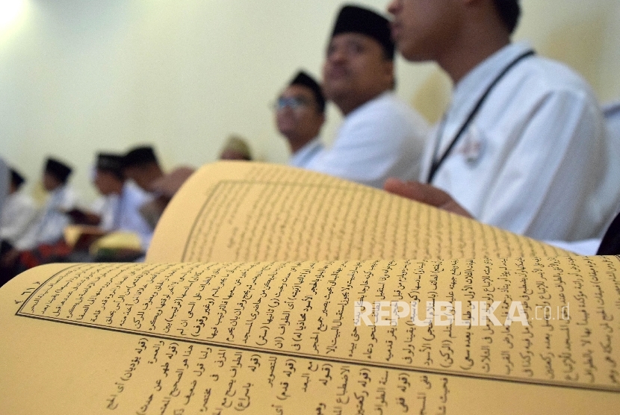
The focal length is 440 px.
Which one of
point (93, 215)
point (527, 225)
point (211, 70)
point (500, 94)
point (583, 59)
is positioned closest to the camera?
point (527, 225)

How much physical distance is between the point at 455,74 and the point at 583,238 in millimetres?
308

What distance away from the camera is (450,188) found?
0.50 m

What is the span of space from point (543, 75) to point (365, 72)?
0.51m

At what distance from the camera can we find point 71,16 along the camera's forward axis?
7.61 feet

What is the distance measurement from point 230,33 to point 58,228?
1.37 metres

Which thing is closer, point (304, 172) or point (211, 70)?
point (304, 172)

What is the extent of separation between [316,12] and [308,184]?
1.06m

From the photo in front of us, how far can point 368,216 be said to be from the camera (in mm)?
262

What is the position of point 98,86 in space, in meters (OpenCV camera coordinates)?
(-1.06, -0.61, 2.21)

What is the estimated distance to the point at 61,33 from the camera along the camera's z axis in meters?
2.34

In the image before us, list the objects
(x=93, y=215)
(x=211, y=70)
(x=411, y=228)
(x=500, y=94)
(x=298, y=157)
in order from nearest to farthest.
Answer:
(x=411, y=228), (x=500, y=94), (x=298, y=157), (x=211, y=70), (x=93, y=215)

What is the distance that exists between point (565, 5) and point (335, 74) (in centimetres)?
43

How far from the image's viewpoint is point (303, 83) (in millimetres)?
1216

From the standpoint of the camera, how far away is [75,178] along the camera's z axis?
2.38 meters

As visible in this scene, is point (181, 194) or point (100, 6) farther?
point (100, 6)

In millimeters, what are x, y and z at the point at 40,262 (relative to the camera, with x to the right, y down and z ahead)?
(-723, 147, 1193)

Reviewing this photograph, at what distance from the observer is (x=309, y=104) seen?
122cm

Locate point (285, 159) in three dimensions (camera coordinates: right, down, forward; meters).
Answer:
(-0.08, -0.15, 1.40)

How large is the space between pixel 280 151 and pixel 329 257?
1203 millimetres

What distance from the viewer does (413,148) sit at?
2.60 feet

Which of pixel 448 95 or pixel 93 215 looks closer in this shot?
pixel 448 95

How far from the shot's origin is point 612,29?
545 millimetres
